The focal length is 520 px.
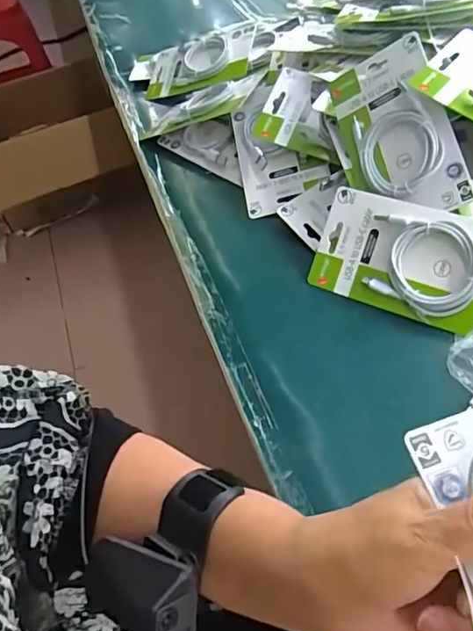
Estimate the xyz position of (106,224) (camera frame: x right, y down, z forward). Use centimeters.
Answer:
(-43.6, -31.2, 177.2)

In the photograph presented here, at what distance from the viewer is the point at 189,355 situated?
1.940 m

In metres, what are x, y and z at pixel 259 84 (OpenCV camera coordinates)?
(0.030, -0.303, 0.658)

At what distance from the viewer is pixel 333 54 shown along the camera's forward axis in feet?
1.897

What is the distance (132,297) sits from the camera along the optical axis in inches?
74.96

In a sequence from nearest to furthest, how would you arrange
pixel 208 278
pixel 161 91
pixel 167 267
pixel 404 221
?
pixel 404 221
pixel 208 278
pixel 161 91
pixel 167 267

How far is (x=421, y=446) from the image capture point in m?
0.262

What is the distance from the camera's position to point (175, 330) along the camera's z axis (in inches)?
75.48

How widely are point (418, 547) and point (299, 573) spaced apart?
57 mm

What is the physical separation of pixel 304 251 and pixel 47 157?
4.346 ft

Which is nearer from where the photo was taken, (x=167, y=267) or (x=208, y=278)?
(x=208, y=278)

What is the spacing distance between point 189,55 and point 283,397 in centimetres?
59.2

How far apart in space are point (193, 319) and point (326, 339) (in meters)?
1.464

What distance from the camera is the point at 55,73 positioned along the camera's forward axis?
1.956 m

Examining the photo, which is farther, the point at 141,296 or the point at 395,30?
the point at 141,296

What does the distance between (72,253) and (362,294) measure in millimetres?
1537

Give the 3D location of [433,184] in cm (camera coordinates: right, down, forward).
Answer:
(18.0, -11.9, 45.1)

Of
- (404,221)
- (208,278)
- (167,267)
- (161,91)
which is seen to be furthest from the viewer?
(167,267)

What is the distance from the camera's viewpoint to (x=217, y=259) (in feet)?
1.820

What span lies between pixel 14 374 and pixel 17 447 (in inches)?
2.32

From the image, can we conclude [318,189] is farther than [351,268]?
Yes

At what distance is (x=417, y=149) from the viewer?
461 millimetres

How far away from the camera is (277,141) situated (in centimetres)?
57.2
